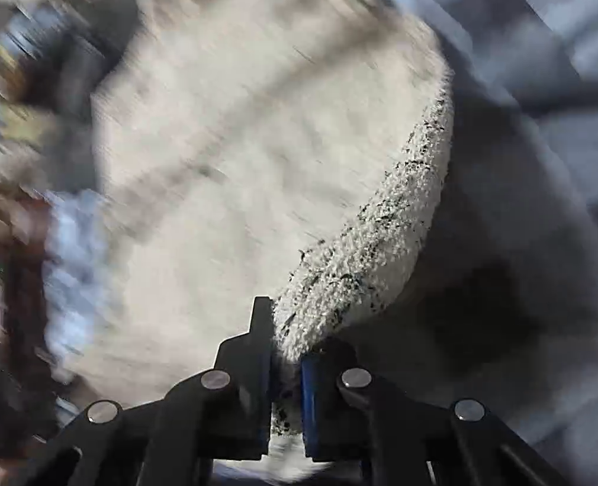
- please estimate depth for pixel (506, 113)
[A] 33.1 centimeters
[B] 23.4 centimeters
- [B] 23.4 centimeters
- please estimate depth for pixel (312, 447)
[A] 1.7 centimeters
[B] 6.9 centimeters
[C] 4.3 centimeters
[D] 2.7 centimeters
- [B] 6.9 centimeters
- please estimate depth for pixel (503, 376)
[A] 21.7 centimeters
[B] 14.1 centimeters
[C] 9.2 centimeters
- [A] 21.7 centimeters
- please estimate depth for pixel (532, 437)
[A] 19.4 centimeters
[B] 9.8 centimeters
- [A] 19.4 centimeters
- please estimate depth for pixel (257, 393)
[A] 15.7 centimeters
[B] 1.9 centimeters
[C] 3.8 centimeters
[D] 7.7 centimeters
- [D] 7.7 centimeters
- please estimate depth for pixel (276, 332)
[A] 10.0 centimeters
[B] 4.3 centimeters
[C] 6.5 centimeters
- [A] 10.0 centimeters
